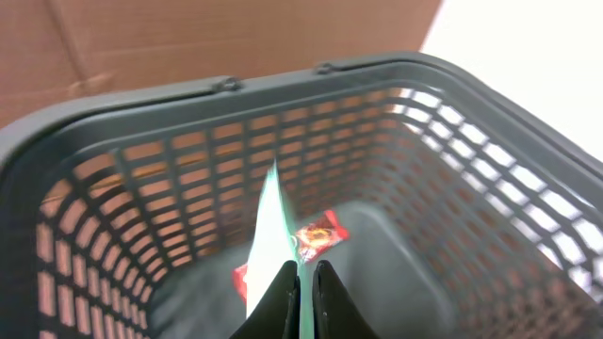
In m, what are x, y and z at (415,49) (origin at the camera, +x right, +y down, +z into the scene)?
(0.232, -0.249, 0.629)

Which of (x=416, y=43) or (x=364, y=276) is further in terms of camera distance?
(x=416, y=43)

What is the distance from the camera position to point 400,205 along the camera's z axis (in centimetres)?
45.7

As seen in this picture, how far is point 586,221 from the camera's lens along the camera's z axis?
26.9cm

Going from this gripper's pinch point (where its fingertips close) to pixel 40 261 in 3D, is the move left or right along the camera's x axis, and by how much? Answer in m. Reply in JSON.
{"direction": "left", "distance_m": 0.152}

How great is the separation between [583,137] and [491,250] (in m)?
0.26

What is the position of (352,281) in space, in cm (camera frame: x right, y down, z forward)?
(6.6, 15.0, 41.3)

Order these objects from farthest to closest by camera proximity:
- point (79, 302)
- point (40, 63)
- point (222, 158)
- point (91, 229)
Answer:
point (40, 63)
point (222, 158)
point (91, 229)
point (79, 302)

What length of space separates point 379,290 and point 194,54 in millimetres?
404

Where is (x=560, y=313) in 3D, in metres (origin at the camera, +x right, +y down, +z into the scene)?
(0.235, 0.131, 0.278)

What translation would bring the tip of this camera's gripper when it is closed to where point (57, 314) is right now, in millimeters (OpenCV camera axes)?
(-143, 50, 81)

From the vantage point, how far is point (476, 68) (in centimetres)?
55.9

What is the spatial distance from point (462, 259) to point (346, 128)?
0.22 meters

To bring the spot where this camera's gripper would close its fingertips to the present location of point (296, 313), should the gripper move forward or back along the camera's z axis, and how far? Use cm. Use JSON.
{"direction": "back", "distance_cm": 2.4}

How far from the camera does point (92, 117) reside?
21.1 centimetres

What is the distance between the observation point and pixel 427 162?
0.40 meters

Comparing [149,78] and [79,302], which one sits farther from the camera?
[149,78]

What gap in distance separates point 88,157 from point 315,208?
0.30m

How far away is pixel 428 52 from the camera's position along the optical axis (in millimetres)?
632

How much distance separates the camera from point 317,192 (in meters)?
0.43

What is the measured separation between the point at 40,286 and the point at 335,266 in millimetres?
327

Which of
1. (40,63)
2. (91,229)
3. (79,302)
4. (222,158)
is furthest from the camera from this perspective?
(40,63)

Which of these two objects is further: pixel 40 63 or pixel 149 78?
pixel 149 78

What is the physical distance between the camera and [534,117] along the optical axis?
0.30m

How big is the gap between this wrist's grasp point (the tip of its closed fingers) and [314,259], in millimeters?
342

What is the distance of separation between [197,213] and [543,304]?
36.2 cm

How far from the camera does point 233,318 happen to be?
365 mm
